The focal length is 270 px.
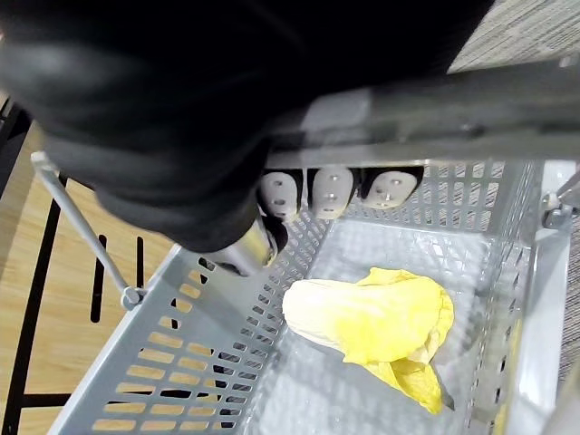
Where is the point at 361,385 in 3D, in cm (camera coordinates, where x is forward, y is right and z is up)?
(26.7, 7.7, -15.5)

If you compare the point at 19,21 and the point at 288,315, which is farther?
the point at 288,315

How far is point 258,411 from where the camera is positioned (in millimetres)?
297

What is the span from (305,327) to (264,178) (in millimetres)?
234

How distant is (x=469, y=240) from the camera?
0.954 ft

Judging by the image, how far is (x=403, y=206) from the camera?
0.997 feet

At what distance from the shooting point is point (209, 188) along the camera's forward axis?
61mm

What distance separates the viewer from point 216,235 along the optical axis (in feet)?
0.247

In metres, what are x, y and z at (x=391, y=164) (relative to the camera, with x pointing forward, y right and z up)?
(0.061, 0.024, 0.014)

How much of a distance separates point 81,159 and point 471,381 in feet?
1.037

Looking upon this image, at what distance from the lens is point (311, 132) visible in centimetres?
6.2

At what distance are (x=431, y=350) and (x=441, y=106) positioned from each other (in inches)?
10.23

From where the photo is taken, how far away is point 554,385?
0.360ft

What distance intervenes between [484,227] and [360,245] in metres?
0.129

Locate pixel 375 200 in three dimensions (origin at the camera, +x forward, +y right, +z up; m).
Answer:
(0.094, 0.032, 0.009)

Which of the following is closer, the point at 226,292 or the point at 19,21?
the point at 19,21

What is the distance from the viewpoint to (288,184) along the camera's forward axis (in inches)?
3.38

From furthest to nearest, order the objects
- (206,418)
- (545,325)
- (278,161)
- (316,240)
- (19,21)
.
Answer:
(316,240)
(206,418)
(545,325)
(278,161)
(19,21)

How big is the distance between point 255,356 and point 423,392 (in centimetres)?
16.4

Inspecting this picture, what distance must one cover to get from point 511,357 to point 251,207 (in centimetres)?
14.4

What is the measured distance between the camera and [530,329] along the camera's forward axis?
0.116 metres

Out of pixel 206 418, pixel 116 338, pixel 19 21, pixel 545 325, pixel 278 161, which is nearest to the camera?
pixel 19 21
